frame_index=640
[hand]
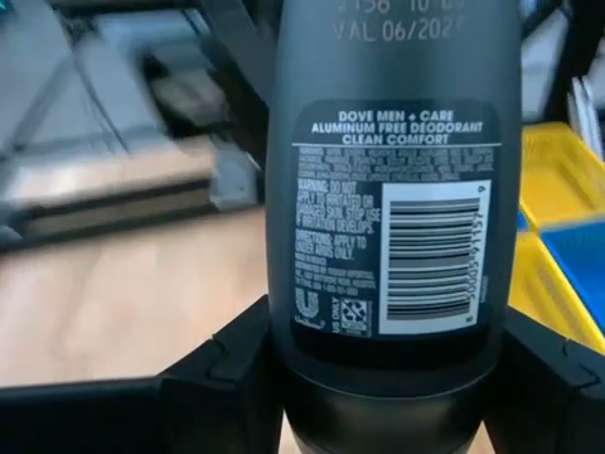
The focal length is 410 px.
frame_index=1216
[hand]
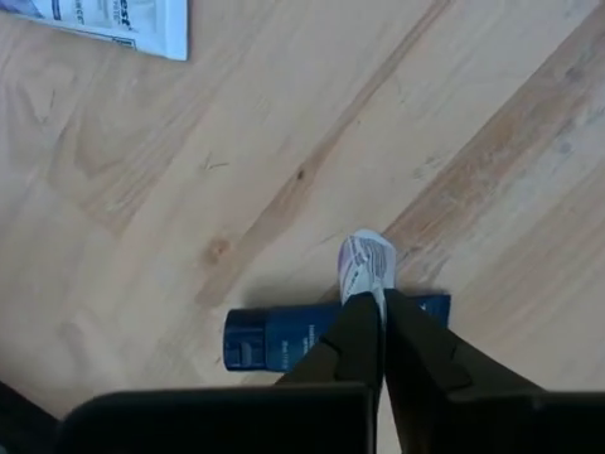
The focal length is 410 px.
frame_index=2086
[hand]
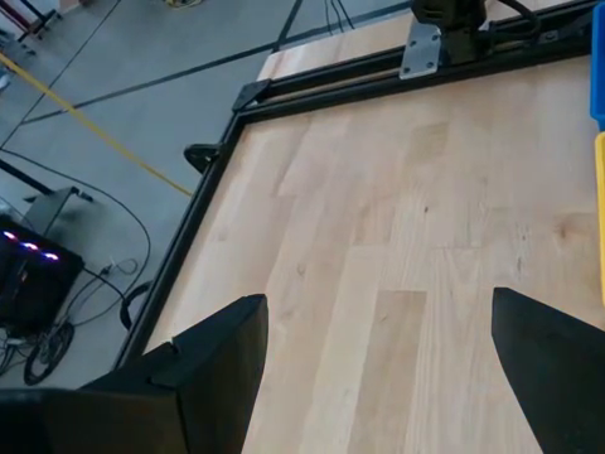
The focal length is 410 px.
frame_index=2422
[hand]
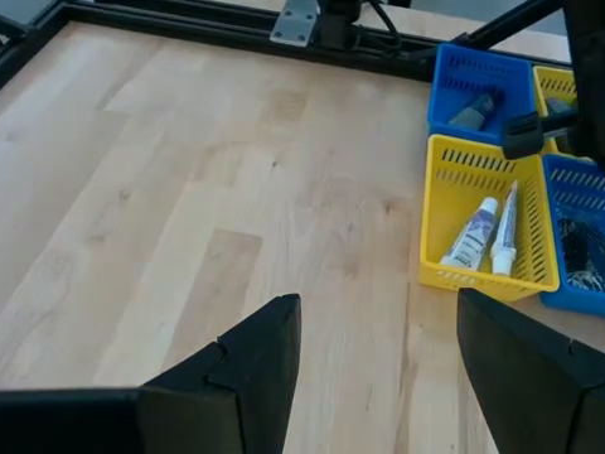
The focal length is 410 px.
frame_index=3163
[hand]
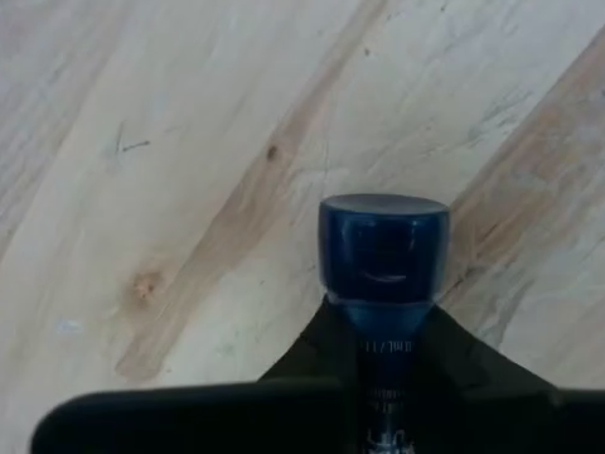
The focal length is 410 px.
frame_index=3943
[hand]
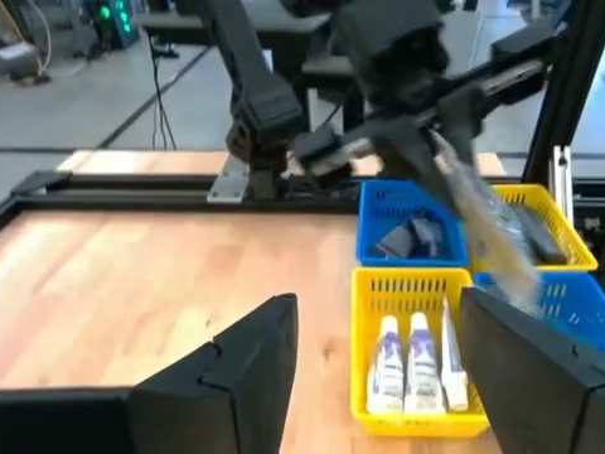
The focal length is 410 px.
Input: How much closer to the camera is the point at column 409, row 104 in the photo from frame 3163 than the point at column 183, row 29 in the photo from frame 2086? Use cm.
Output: 373.1 cm
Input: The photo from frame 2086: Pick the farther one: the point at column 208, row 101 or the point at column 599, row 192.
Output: The point at column 208, row 101
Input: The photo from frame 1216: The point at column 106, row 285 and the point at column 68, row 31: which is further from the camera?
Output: The point at column 106, row 285
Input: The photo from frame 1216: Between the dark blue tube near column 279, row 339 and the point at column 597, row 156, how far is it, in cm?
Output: 15.5 cm
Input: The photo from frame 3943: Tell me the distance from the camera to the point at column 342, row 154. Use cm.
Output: 28.8 cm
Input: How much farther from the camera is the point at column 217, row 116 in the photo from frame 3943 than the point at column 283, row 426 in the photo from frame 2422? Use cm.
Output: 291.9 cm
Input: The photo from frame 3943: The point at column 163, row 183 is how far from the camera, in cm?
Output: 63.4 cm
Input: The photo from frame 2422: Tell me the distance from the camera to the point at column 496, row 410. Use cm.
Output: 8.1 cm
